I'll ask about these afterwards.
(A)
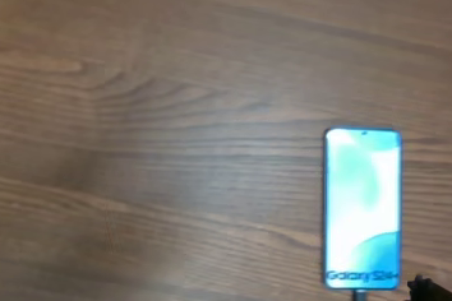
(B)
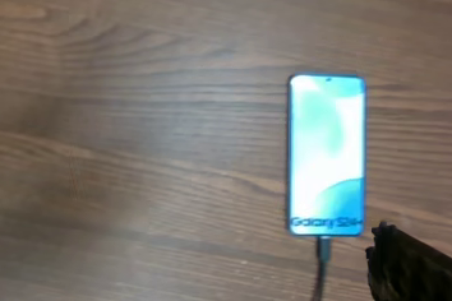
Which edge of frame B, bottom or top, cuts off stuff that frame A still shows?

top

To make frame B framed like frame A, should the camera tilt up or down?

up

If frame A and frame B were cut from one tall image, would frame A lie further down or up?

up

